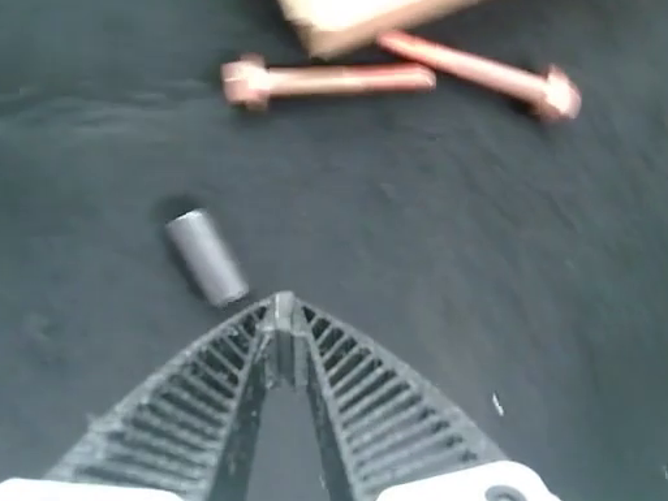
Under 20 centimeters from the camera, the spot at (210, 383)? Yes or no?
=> yes
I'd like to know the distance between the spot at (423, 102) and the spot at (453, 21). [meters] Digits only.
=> 0.034
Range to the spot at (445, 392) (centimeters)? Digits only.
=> 23.4
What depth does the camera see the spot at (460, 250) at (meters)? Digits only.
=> 0.230
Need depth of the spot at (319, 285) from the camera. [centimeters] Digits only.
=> 22.7
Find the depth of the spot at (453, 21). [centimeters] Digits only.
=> 22.7
